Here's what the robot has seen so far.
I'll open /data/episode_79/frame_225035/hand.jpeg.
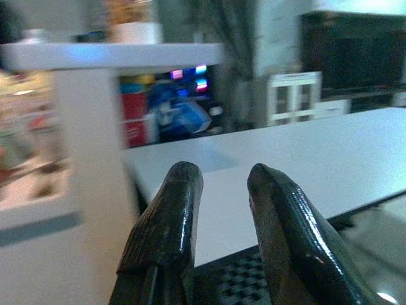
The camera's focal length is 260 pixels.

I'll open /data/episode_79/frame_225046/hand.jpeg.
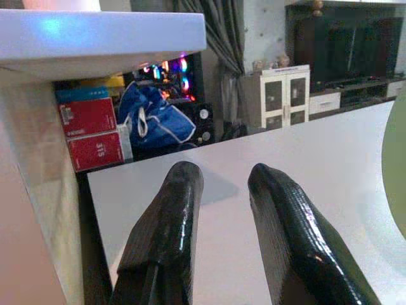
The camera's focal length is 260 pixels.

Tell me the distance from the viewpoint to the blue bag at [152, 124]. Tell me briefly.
898mm or so.
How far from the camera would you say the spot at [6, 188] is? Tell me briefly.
Somewhere near 204mm.
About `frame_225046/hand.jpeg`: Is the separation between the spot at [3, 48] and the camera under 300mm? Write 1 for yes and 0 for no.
1
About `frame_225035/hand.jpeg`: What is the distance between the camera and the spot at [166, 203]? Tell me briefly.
Approximately 70mm.
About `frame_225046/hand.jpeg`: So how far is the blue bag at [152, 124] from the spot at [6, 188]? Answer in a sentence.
It's about 706mm.
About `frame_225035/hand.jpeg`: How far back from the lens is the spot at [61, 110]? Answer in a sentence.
The camera is 391mm from the spot at [61, 110].
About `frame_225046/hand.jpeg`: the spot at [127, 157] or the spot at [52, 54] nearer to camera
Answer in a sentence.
The spot at [52, 54] sits closer.
